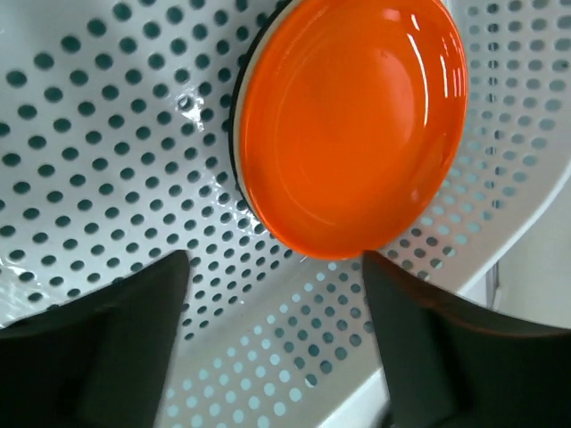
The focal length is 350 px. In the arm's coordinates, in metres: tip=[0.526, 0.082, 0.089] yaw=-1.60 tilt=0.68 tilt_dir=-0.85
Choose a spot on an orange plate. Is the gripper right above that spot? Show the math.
Orange plate: pixel (351, 104)
Going straight down, the gripper lands at: (223, 209)
Error right in the picture ≈ 0.072 m
Error up in the picture ≈ 0.053 m
Picture right, in the arm's axes = (cos(yaw), sin(yaw)) = (cos(-1.60), sin(-1.60)) = (-0.029, -1.000)
Picture up, in the arm's axes = (-sin(yaw), cos(yaw)) = (1.000, -0.029)
Move = error right × picture right + error up × picture up = 0.072 × (-0.029, -1.000) + 0.053 × (1.000, -0.029) = (0.051, -0.074) m
Goal = tip + move = (0.526, 0.082) + (0.051, -0.074) = (0.577, 0.008) m
Length of the move = √(0.051² + (-0.074)²) = 0.090 m
Lined up (within 0.02 m)? 0.090 ≥ 0.02, so no
